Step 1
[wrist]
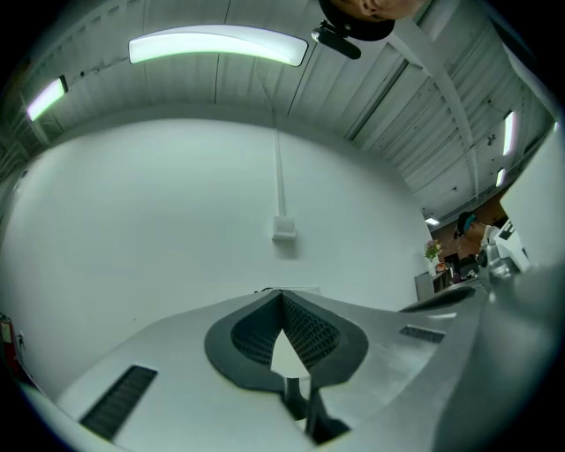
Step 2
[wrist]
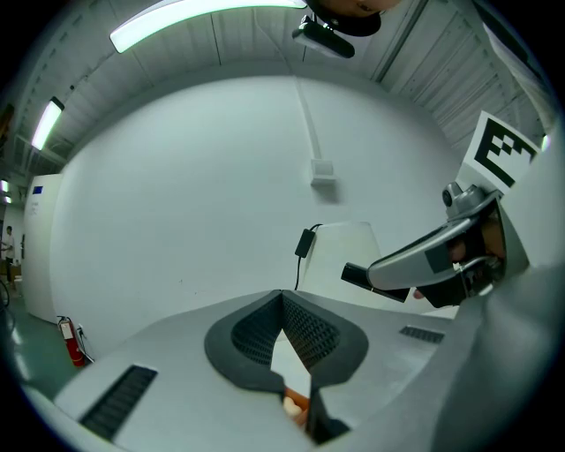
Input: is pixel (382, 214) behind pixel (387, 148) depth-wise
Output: No.
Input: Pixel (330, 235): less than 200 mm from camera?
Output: No.
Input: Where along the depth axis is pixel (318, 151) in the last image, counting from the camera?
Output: 489 mm.
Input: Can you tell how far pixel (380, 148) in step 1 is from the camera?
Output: 1444 mm.
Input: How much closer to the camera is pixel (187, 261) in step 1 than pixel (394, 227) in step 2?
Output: 86 mm.
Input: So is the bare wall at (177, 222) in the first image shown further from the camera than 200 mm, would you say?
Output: Yes.
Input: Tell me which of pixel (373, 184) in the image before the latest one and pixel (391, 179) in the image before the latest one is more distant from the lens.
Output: Pixel (391, 179) in the image before the latest one.
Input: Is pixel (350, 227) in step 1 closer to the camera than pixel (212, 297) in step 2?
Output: No.
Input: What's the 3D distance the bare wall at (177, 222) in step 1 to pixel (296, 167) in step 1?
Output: 655 mm.
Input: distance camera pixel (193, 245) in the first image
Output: 409 mm.
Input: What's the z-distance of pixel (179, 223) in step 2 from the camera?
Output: 408 mm.
